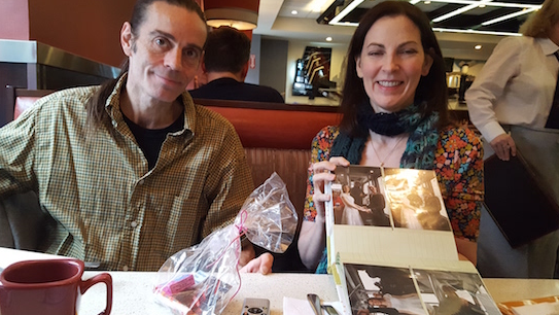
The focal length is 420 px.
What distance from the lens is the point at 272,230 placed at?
0.84 meters

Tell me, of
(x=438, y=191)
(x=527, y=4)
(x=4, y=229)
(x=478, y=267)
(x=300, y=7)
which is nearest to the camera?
(x=438, y=191)

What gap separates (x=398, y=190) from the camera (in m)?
0.80

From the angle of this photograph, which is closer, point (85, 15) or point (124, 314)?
point (124, 314)

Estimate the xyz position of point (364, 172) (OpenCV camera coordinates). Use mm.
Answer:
(171, 30, 836)

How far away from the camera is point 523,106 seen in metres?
2.15

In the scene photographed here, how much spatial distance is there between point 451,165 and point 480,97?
3.60 feet

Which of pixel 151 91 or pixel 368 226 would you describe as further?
pixel 151 91

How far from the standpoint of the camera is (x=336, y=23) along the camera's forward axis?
871 centimetres

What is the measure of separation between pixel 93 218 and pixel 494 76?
195 cm

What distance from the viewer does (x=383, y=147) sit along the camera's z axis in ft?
4.22

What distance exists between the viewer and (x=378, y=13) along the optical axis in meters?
1.24

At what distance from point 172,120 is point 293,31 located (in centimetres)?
993

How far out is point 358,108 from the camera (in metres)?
1.34

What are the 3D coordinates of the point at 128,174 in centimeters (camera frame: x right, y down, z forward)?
(-44, 5, 122)

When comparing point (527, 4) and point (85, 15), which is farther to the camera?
point (527, 4)

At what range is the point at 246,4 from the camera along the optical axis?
206 inches

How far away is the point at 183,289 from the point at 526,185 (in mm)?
1833

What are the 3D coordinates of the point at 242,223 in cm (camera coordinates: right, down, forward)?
(-7, 13, 82)

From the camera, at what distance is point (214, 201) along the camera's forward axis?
1.30 m

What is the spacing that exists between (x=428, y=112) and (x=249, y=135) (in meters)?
0.74

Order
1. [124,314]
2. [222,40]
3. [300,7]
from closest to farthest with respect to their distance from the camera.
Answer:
[124,314] → [222,40] → [300,7]

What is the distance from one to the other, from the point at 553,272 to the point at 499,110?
3.06 ft
